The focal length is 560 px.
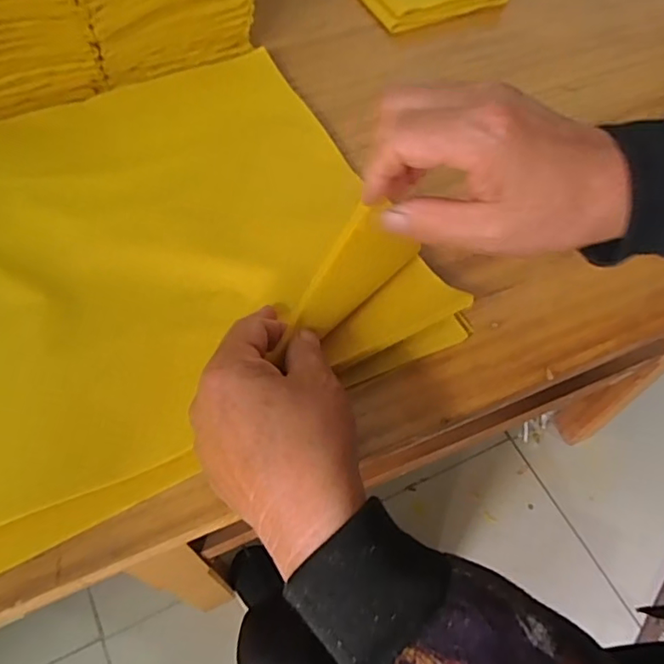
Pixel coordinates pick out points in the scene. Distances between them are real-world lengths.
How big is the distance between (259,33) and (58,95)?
17.8 cm

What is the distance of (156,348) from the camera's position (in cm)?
31.3

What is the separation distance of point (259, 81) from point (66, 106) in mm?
145

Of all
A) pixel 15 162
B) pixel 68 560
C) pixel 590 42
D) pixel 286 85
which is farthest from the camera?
pixel 590 42

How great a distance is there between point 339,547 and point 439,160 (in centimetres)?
16.5

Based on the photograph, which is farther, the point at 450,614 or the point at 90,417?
the point at 90,417

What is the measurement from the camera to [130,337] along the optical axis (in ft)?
1.03

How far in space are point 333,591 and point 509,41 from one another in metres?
0.48

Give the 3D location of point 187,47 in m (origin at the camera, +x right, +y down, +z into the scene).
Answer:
(-0.112, -0.218, 0.444)

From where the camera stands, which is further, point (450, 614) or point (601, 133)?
point (601, 133)

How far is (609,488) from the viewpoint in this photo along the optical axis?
0.75 meters

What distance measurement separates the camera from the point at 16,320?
1.031 feet

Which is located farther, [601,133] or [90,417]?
[90,417]

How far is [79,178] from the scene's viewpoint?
0.38 meters

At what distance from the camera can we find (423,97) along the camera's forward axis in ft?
0.85

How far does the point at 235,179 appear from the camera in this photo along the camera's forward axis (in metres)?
0.38

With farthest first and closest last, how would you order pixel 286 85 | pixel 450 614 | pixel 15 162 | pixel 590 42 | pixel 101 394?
1. pixel 590 42
2. pixel 286 85
3. pixel 15 162
4. pixel 101 394
5. pixel 450 614

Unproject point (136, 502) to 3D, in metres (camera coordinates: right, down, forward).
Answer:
(-0.100, 0.087, 0.276)

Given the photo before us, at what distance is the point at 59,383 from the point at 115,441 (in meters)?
0.05

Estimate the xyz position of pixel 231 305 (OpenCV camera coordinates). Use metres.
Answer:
(-0.060, -0.015, 0.331)

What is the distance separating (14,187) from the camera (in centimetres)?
37.0

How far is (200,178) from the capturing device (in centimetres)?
38.4

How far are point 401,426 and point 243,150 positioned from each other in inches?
9.01
